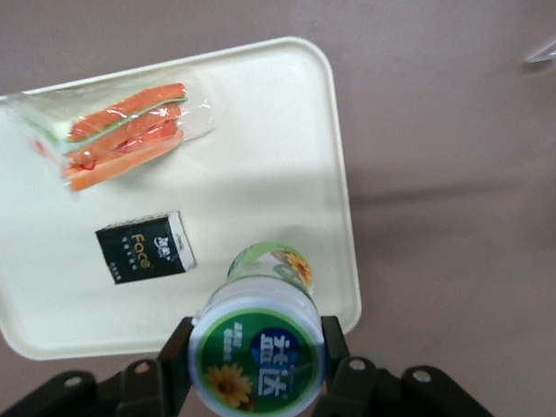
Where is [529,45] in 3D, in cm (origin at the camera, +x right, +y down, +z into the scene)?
(18.9, -12.2, 25.8)

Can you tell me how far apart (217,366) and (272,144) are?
0.666ft

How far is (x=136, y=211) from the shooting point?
331 mm

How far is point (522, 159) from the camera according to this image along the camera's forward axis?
279mm

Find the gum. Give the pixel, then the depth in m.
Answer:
(256, 355), 0.132 m

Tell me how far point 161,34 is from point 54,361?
36.6cm

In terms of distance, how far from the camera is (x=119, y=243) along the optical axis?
0.31m

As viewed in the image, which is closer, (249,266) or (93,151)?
(249,266)

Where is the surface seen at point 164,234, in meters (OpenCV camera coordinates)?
(-0.098, 0.023, 0.304)

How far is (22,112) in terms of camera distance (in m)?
0.25

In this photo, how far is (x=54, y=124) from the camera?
21.4 cm

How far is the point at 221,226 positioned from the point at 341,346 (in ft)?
0.73

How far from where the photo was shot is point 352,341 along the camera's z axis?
34.3cm

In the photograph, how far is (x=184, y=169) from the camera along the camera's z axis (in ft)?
1.03

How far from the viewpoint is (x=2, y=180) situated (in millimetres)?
341

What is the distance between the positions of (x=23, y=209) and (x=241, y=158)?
0.23 metres

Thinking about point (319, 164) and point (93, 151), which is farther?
point (319, 164)
